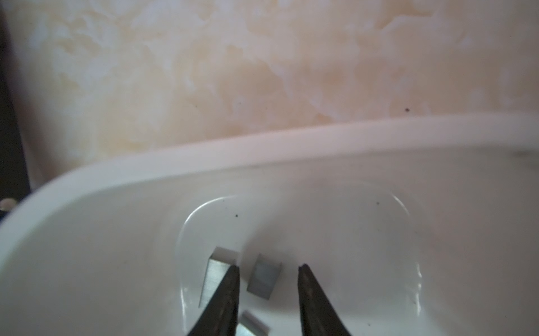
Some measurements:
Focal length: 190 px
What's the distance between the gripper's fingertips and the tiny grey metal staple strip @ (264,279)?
~0.010 m
